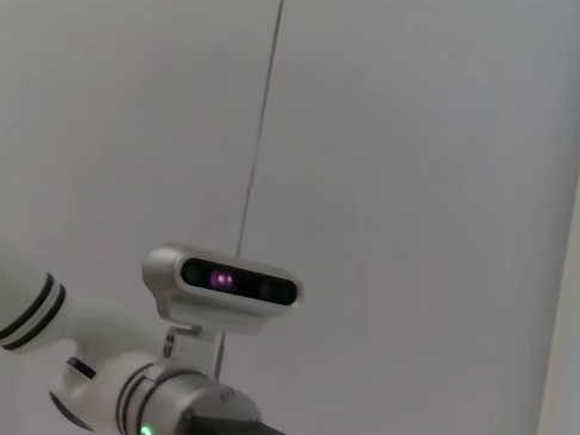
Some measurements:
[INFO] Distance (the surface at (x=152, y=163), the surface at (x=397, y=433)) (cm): 40
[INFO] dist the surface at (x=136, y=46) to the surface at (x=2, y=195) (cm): 20
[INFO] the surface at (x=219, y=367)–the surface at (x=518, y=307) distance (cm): 34
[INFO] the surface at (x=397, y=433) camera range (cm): 79
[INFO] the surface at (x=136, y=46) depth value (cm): 74
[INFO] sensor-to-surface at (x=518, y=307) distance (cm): 82
